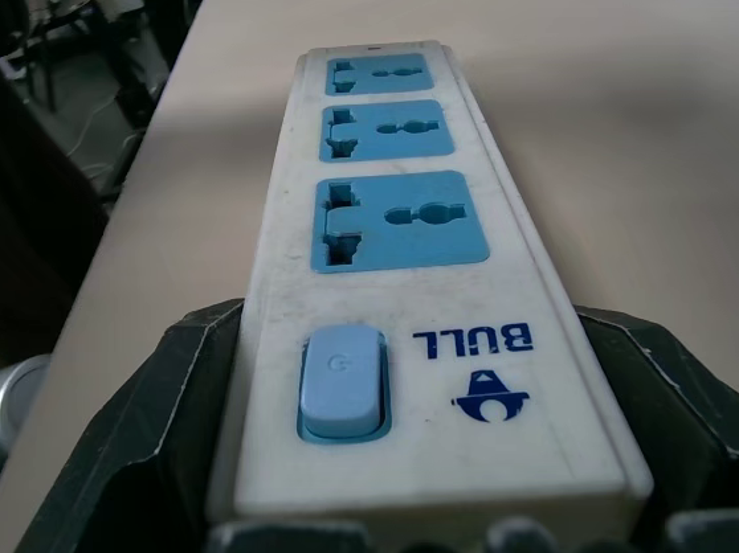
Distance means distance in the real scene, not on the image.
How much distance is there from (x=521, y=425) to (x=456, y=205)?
51 mm

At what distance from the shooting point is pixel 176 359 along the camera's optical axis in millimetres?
70

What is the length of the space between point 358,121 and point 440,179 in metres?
0.036

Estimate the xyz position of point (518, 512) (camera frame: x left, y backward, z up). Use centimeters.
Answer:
(-1.8, -6.2, -2.8)

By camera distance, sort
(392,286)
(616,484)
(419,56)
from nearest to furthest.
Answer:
(616,484) < (392,286) < (419,56)

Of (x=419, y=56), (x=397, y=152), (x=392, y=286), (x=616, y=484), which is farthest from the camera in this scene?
(x=419, y=56)

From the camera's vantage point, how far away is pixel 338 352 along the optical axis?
73 millimetres

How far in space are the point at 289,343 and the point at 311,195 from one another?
4.4 cm

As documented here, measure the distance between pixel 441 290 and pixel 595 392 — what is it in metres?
0.027

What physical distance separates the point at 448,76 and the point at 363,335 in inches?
4.49

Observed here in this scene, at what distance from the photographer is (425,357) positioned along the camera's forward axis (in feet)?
0.244

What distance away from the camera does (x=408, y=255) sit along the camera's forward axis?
0.092 metres

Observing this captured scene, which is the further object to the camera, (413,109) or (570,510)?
(413,109)

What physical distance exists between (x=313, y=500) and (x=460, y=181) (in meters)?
0.074

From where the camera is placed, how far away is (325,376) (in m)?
0.070

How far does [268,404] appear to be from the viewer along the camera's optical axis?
0.070 metres

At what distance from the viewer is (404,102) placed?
0.145 meters

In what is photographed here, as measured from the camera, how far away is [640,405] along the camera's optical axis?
0.227 ft

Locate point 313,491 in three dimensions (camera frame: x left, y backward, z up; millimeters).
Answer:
(7, -62, -25)

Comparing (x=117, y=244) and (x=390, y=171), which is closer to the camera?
(x=390, y=171)

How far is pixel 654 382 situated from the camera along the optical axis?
0.067m

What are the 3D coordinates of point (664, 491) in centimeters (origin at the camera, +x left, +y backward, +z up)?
(-3.6, -6.5, -2.7)

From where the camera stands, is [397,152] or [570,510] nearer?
[570,510]
